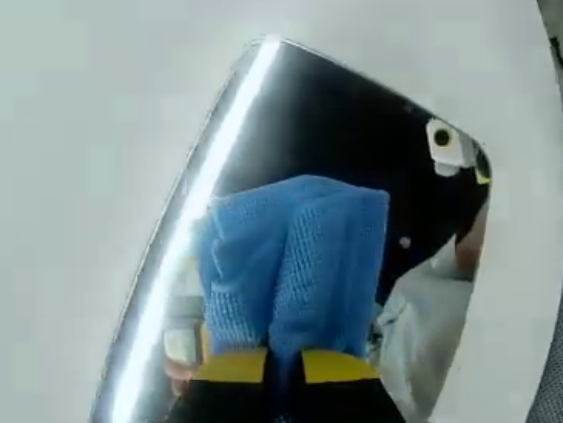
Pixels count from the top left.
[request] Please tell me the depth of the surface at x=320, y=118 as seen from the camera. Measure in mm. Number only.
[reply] 159
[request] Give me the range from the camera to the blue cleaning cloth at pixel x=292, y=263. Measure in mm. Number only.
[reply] 113
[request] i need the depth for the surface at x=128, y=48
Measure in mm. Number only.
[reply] 147
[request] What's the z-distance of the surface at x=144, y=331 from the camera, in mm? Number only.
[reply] 125
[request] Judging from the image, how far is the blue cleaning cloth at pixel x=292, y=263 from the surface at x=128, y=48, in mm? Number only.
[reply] 140
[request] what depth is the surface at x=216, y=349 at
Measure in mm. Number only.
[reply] 107
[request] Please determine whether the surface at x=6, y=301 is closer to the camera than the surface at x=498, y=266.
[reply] yes
